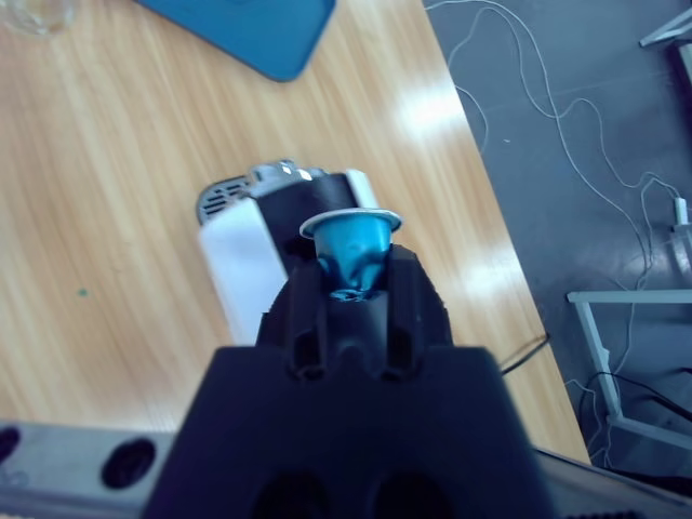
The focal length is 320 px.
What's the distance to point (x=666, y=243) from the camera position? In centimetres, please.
Depth: 206.4 cm.
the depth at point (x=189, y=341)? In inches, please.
It's about 12.6 in away.
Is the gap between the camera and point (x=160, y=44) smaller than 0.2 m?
no
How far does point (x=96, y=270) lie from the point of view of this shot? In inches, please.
It's roughly 11.7 in from the lens.
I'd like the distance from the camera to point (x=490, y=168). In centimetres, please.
About 152.6 cm from the camera.
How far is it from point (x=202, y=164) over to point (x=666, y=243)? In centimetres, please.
Estimated: 280.6 cm.
